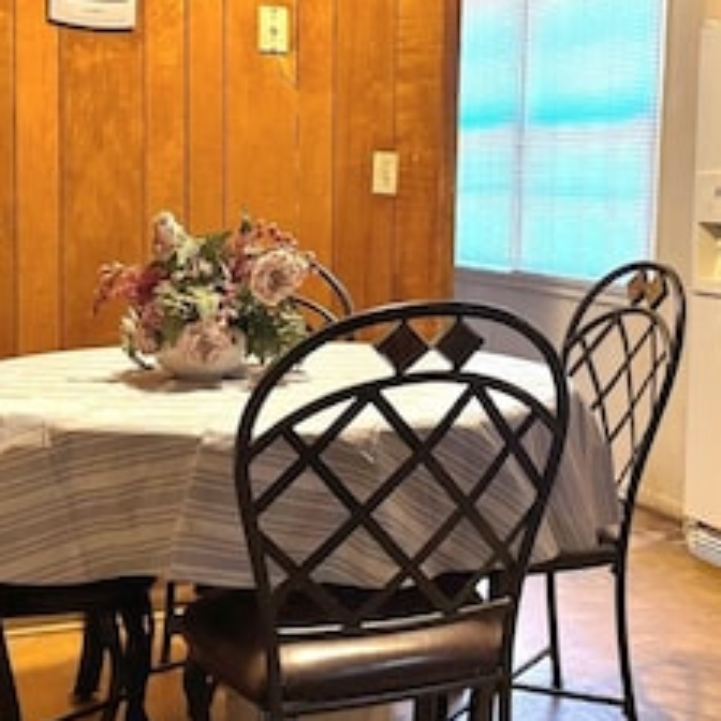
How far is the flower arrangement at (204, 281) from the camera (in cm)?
255.5
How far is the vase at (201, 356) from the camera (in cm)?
253.3
